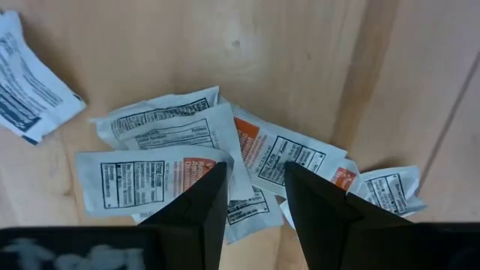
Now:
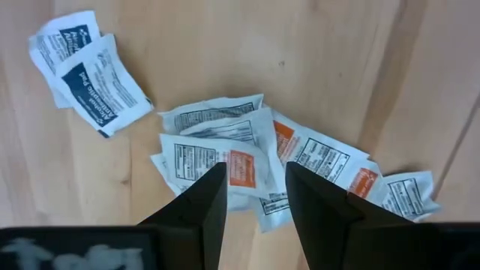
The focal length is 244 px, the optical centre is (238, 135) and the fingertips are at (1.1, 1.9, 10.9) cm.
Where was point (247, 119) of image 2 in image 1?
[203, 118]
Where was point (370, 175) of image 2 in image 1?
[347, 174]
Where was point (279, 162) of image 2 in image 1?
[244, 166]
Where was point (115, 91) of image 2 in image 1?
[29, 88]
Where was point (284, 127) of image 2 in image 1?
[247, 125]
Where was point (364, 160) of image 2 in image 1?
[341, 158]
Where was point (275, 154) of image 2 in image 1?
[239, 157]
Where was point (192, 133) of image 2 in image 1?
[134, 136]
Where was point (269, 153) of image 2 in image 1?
[232, 156]
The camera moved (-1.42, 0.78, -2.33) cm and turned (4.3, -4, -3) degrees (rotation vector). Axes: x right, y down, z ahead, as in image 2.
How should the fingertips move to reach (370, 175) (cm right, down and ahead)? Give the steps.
Match in image 1: (347, 174)
Lens distortion: small
Without the rotation = (347, 174) rotated by (-4.3, 4, 3) degrees = (367, 201)
Shift in y = 201 - 175 = 26 px
Pixels from centre = 201 - 135 = 66 px
Depth = (focal length * move down - pixels from centre * move ahead) / shift = (244 * 0.78 - 66 * (-2.33)) / 26 = (190.32 - (-153.78)) / 26 = 344.1 / 26 = 13.2 cm
Right of the camera = (x - centre x) * depth / focal length = (370 - 238) * 13.2 / 244 = 7.1 cm
Down from the camera = (y - centre y) * depth / focal length = (175 - 135) * 13.2 / 244 = 2.2 cm
From the fingertips = (right, down, depth) - fingertips = (7.1, 2.2, 13.2) - (1.1, 1.9, 10.9) = (6.0, 0.3, 2.3) cm
Between the fingers? no
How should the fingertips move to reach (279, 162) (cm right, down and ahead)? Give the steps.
Match in image 1: (244, 166)
Lens distortion: small
Without the rotation = (244, 166) rotated by (-4.3, 4, 3) degrees = (259, 186)
Shift in y = 186 - 162 = 24 px
Pixels from centre = 186 - 135 = 51 px
Depth = (focal length * move down - pixels from centre * move ahead) / shift = (244 * 0.78 - 51 * (-2.33)) / 24 = (190.32 - (-118.83)) / 24 = 309.15 / 24 = 12.9 cm
Right of the camera = (x - centre x) * depth / focal length = (279 - 238) * 12.9 / 244 = 2.2 cm
Down from the camera = (y - centre y) * depth / focal length = (162 - 135) * 12.9 / 244 = 1.4 cm
From the fingertips = (right, down, depth) - fingertips = (2.2, 1.4, 12.9) - (1.1, 1.9, 10.9) = (1.1, -0.5, 2.0) cm
Between the fingers? no
